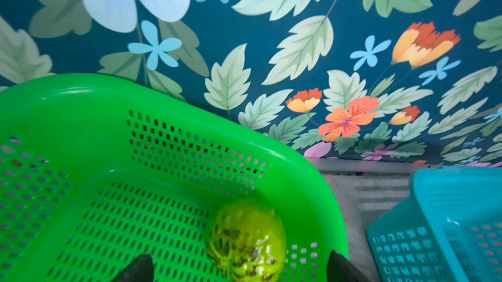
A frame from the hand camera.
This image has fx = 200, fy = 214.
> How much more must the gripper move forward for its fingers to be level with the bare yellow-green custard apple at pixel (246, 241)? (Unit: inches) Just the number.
2.0
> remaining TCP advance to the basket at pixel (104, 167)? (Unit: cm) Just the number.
12.1
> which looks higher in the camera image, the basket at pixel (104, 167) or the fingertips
the basket at pixel (104, 167)
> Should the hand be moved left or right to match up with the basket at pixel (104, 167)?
left
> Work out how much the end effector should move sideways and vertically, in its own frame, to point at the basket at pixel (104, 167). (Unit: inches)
left 5.9, down 0.9
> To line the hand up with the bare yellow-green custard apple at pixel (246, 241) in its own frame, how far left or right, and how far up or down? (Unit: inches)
right 0.1, down 1.8
